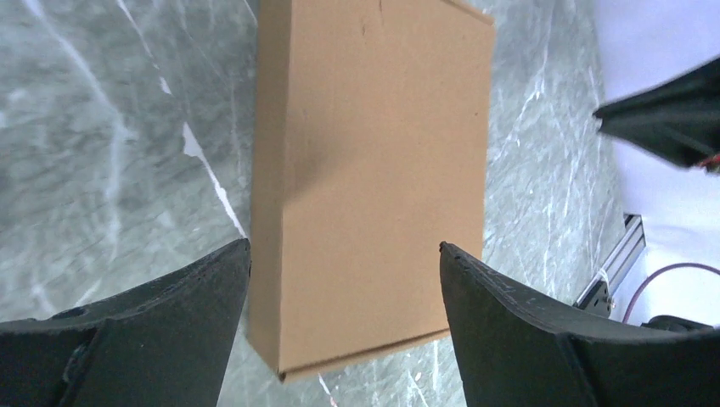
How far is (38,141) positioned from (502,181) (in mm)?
411

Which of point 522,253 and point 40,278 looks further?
point 522,253

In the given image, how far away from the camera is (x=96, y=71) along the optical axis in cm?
20.2

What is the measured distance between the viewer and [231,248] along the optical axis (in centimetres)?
13.2

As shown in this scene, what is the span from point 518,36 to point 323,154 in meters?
0.345

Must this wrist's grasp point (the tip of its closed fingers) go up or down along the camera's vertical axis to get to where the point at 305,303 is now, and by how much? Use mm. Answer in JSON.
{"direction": "down", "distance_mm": 40}

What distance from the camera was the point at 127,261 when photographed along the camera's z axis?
0.707 ft

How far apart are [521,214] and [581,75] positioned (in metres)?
0.244

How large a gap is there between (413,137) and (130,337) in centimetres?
21.8

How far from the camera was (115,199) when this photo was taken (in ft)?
0.690

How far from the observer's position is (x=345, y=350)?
0.772ft

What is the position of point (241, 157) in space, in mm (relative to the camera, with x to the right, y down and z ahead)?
(-81, -33, 251)

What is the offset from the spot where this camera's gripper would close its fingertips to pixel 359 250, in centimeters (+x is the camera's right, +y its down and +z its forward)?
(0.6, 1.1, 8.8)

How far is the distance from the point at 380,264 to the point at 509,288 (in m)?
0.155

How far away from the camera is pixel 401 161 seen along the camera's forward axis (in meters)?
0.253

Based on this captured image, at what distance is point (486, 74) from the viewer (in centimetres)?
30.4

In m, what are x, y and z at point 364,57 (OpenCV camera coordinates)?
(0.004, -0.094, 0.231)

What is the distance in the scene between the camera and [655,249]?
2.298ft

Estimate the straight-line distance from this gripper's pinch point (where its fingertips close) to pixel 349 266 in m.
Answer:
0.087

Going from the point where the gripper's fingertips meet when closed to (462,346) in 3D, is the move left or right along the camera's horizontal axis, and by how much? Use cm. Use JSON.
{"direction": "right", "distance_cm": 3.9}

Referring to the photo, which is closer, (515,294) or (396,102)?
(515,294)

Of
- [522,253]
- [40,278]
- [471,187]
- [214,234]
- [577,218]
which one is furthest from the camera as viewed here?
[577,218]

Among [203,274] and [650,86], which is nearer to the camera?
[203,274]

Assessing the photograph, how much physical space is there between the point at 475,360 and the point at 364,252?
141mm

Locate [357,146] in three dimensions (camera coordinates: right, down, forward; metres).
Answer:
(-0.001, -0.038, 0.231)

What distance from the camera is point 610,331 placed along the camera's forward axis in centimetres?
6.3

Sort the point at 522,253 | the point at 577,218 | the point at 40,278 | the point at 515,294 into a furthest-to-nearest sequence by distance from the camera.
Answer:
1. the point at 577,218
2. the point at 522,253
3. the point at 40,278
4. the point at 515,294
